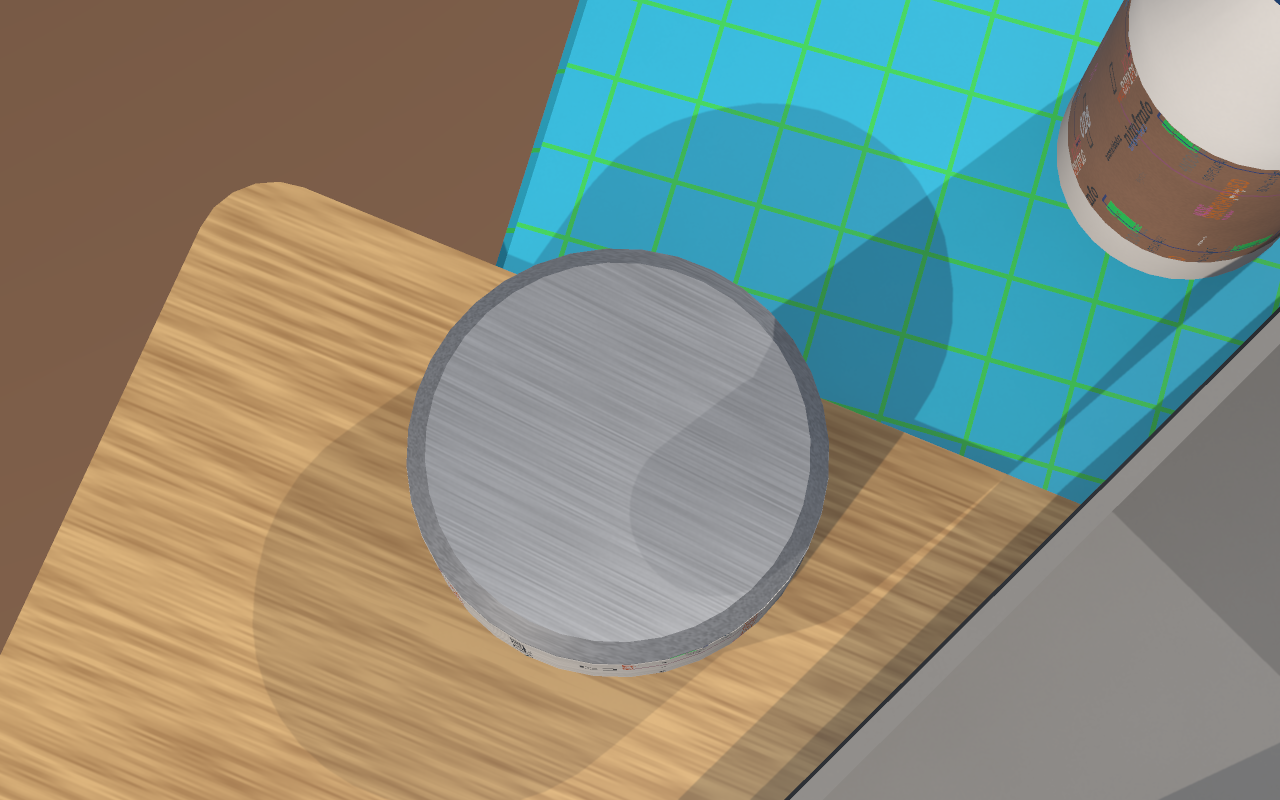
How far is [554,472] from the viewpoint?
20.00 inches

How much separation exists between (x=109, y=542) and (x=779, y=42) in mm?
182

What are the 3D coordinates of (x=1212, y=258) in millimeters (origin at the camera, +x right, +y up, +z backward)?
(121, 30, -537)

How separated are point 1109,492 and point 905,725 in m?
0.09

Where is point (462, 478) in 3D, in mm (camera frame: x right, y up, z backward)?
(-35, -16, -508)

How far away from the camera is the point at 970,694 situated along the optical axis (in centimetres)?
53.2

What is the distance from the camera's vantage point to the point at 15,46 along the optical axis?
4.589 feet

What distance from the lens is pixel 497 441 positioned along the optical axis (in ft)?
1.67

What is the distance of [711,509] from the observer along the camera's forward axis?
1.662 ft

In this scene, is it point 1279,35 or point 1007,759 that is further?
point 1007,759

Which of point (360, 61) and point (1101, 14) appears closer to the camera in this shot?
point (1101, 14)

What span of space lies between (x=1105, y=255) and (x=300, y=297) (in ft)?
0.57

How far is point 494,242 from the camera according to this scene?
137.8 cm

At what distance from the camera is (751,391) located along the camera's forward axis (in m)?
0.51

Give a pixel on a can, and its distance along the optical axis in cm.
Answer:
(618, 461), 50.9 cm

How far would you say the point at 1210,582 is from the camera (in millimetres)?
536

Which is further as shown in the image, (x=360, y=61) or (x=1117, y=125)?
(x=360, y=61)

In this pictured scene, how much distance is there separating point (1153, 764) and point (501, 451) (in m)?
0.15
